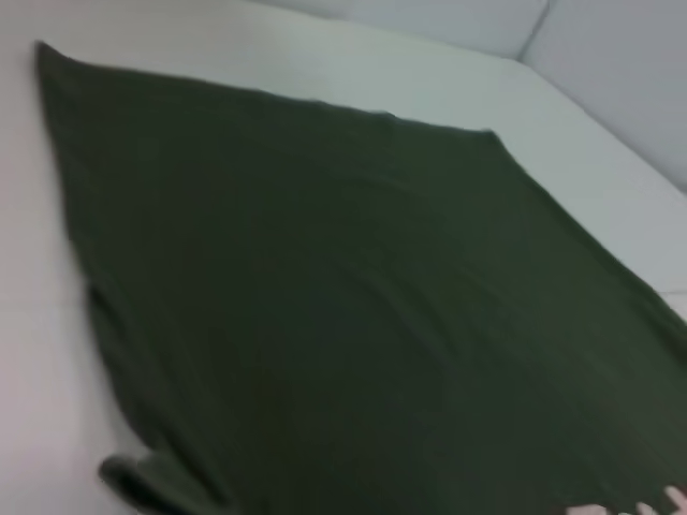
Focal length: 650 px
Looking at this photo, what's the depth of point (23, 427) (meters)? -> 0.291 meters
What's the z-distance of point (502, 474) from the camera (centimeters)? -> 37.4 centimeters
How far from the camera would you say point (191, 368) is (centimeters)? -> 34.7 centimeters
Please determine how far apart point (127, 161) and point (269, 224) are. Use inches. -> 4.4 inches
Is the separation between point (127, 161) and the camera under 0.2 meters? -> No
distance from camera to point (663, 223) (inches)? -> 31.4 inches
